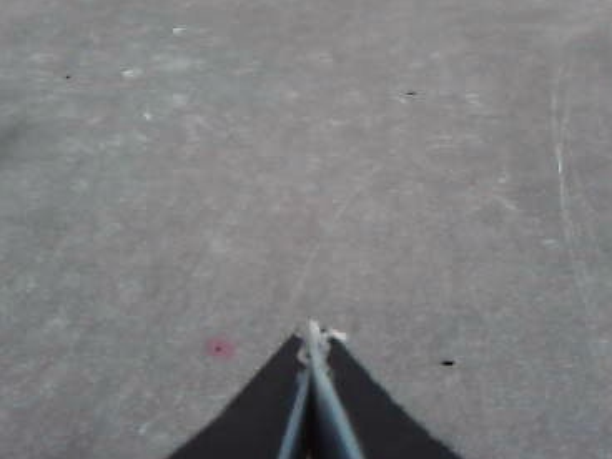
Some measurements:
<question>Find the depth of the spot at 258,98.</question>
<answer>Approx. 47.4 cm.</answer>
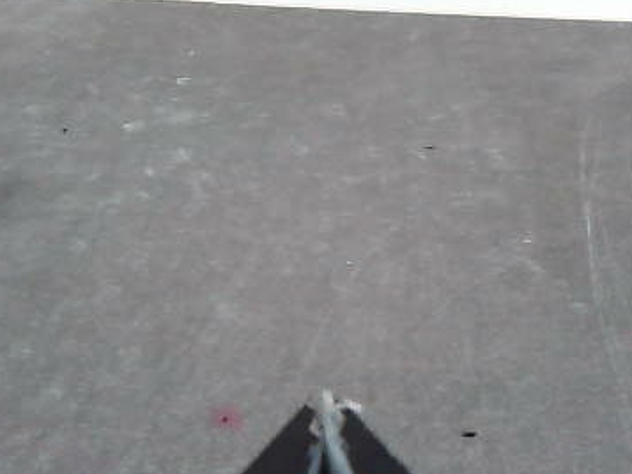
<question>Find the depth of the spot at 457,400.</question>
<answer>Approx. 30.4 cm.</answer>
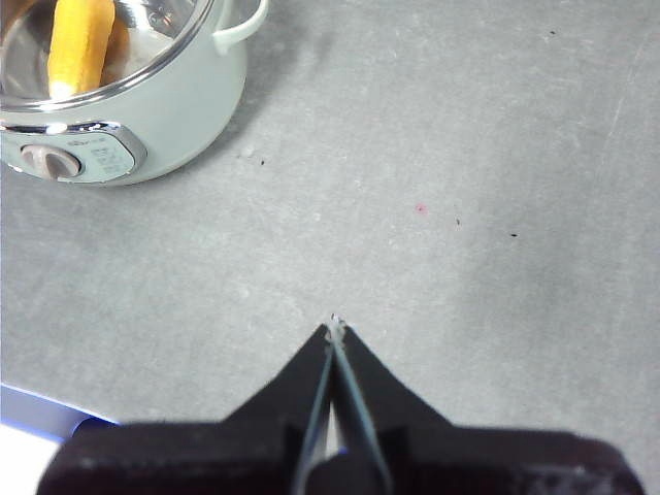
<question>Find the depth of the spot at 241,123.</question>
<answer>Approx. 46.6 cm.</answer>
